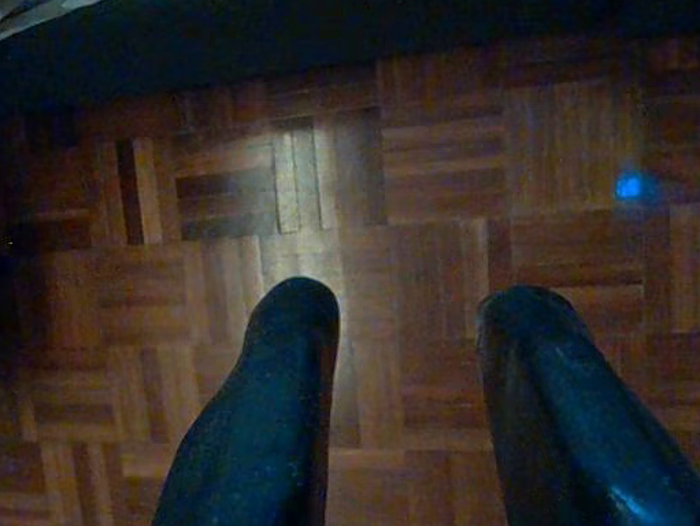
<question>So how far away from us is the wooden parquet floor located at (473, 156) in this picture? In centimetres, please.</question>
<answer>59.7</answer>
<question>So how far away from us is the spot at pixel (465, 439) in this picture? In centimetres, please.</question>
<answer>62.3</answer>
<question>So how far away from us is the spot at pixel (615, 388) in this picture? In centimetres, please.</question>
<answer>6.5</answer>
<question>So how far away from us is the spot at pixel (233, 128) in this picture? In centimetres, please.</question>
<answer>65.1</answer>
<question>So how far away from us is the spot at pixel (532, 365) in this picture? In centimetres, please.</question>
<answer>7.3</answer>
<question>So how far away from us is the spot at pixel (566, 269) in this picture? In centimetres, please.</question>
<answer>58.0</answer>
